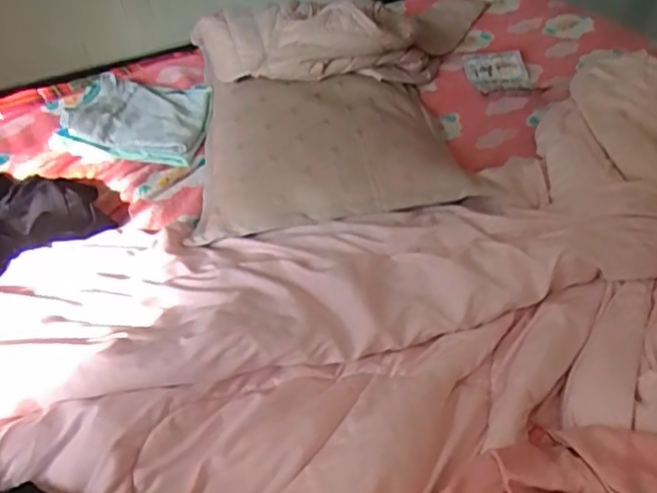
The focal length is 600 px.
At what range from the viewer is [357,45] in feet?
3.834

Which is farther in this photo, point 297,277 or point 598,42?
point 598,42

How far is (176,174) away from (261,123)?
6.77 inches

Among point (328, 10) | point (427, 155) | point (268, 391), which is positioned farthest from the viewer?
point (328, 10)

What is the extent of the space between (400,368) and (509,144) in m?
0.592

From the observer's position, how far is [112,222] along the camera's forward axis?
0.962 meters

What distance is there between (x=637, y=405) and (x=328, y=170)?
0.534 metres

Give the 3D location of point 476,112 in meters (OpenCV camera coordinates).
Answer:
(0.303, -0.274, 1.230)

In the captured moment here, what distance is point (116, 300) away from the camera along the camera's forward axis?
0.782 m

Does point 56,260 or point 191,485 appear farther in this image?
point 56,260

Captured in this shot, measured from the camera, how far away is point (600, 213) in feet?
2.680

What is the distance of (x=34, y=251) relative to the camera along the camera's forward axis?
856mm

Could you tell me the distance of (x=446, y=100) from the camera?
1239 mm

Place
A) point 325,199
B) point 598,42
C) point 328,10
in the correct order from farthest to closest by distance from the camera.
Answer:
1. point 598,42
2. point 328,10
3. point 325,199

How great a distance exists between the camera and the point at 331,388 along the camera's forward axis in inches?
29.09

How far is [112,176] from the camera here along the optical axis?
3.386 feet

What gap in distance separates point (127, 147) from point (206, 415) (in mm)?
539

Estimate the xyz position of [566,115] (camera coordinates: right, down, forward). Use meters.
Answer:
(0.446, -0.246, 1.128)

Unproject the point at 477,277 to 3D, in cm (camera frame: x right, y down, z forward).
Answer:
(19.2, 4.0, 77.3)

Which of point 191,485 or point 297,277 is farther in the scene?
point 297,277

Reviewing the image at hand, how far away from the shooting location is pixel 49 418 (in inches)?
26.06

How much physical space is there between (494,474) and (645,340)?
27.3 cm

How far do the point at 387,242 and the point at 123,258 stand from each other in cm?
37.9
